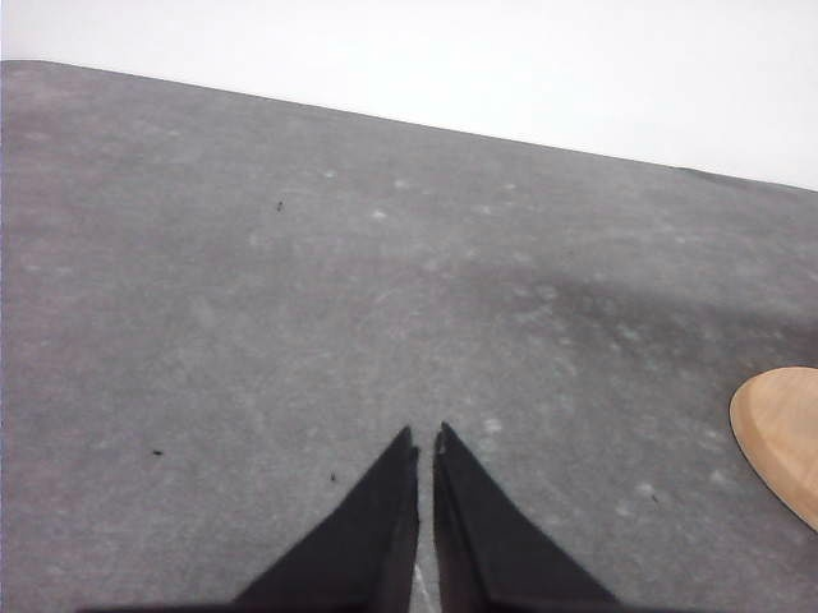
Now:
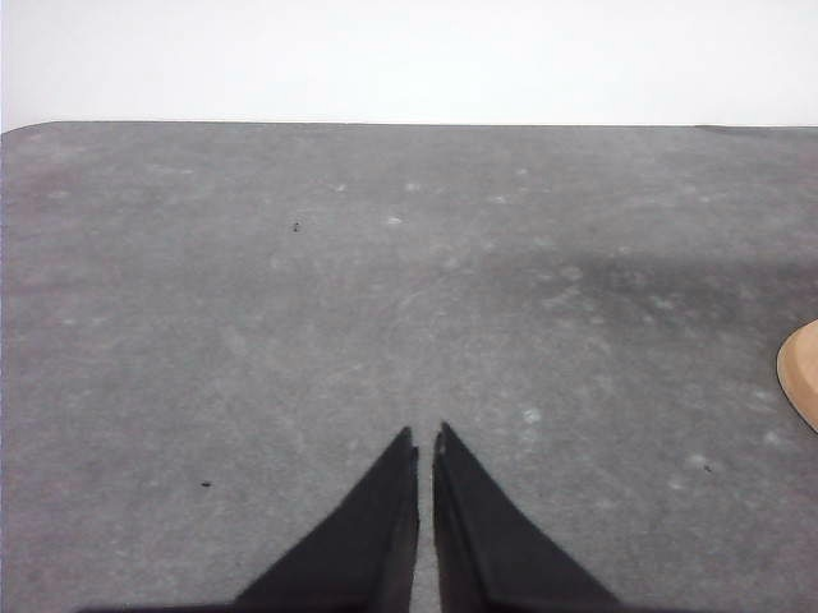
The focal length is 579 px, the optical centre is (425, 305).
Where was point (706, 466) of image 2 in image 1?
[653, 496]
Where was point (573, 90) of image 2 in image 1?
[569, 114]
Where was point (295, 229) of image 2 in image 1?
[279, 208]
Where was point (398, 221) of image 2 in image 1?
[383, 216]
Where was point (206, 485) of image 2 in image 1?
[157, 454]
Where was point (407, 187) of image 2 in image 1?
[395, 183]
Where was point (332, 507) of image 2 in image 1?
[285, 492]
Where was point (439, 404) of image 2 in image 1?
[403, 402]
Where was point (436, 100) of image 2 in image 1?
[435, 102]
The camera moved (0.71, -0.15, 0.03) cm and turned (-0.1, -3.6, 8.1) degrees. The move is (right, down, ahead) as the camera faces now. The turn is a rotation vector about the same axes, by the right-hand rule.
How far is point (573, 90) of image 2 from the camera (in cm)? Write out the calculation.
In image 1: (569, 114)
Lens distortion: small
Without the rotation = (569, 114) rotated by (0.1, 3.6, -8.1) degrees = (579, 88)
Parallax in x = 579 - 573 = 6 px, too small to triangulate
Depth by eye ~ 68.9 cm
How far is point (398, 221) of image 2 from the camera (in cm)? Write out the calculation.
In image 1: (383, 216)
Lens distortion: small
Without the rotation = (383, 216) rotated by (0.1, 3.6, -8.1) degrees = (407, 219)
Parallax in x = 407 - 398 = 9 px, too small to triangulate
Depth by eye ~ 47.6 cm
